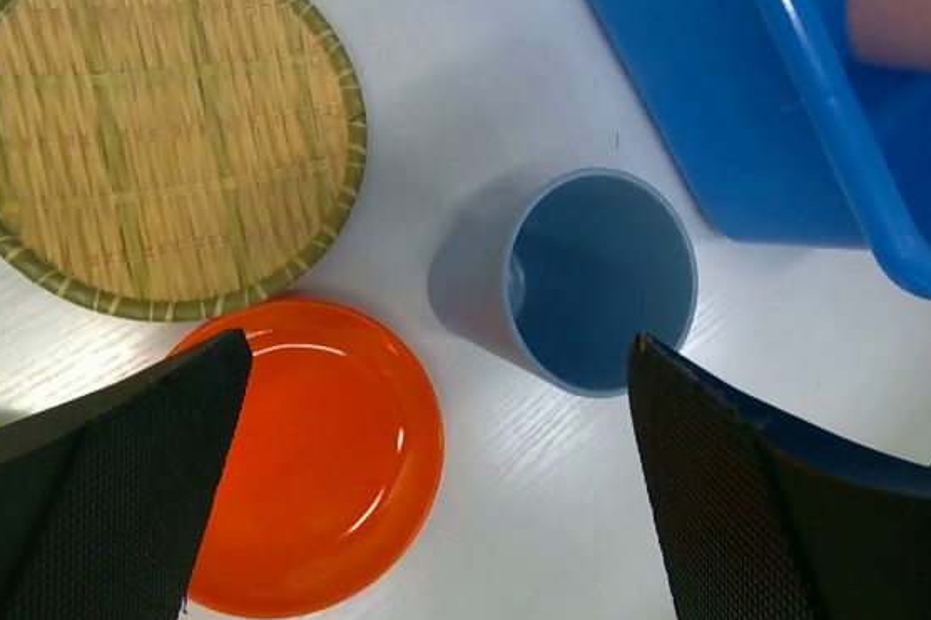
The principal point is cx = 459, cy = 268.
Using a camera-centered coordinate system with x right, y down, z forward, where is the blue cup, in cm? (5.6, -0.1, 33.5)
